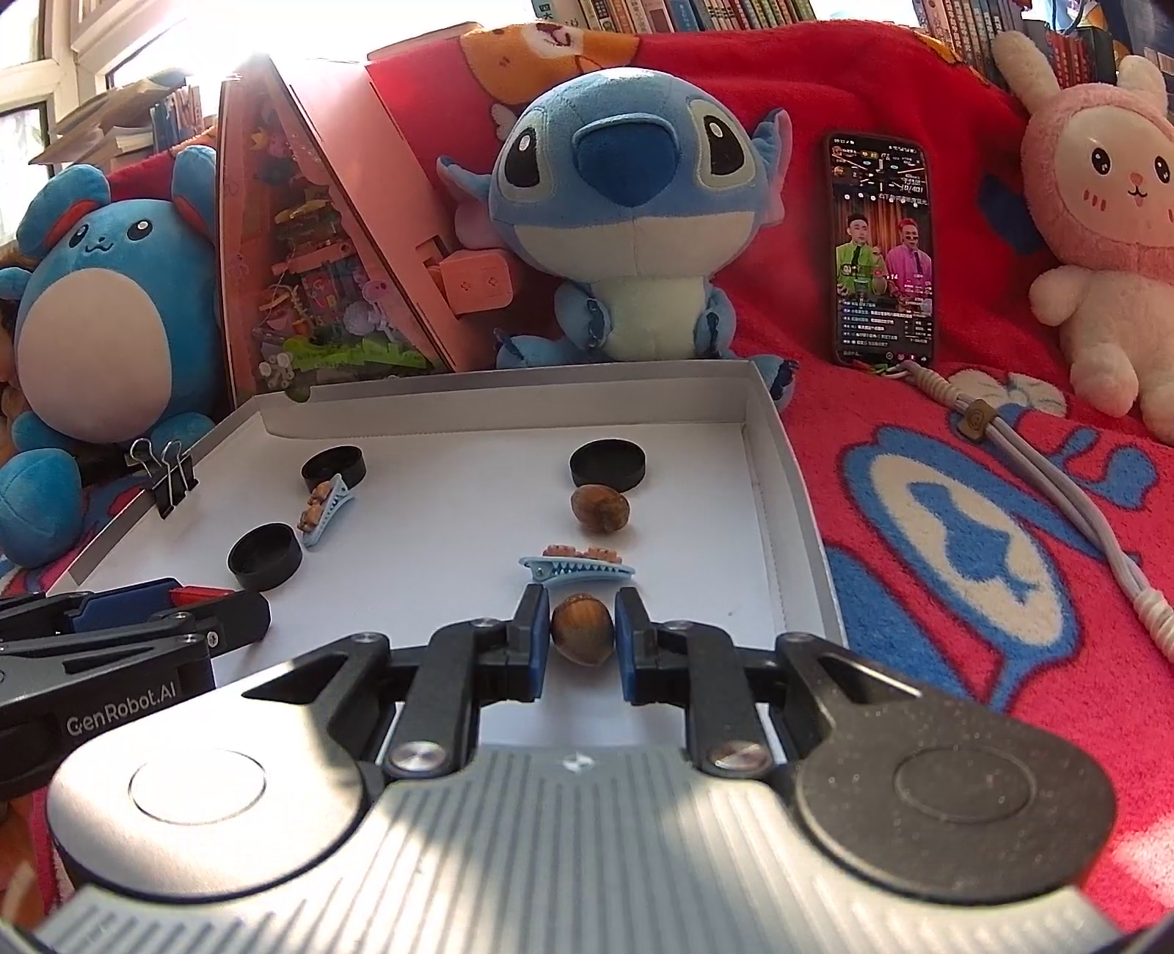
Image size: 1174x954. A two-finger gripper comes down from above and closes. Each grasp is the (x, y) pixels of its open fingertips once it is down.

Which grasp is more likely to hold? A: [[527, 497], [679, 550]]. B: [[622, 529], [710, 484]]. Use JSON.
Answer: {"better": "A", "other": "finger_hits_object"}

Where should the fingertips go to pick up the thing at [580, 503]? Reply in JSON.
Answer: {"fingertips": [[565, 534], [637, 503]]}

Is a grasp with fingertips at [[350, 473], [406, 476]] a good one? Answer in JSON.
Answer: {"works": false, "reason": "misses"}

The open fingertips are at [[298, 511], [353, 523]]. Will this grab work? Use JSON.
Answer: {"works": true}

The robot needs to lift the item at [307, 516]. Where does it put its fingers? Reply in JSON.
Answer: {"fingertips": [[298, 514], [353, 520]]}

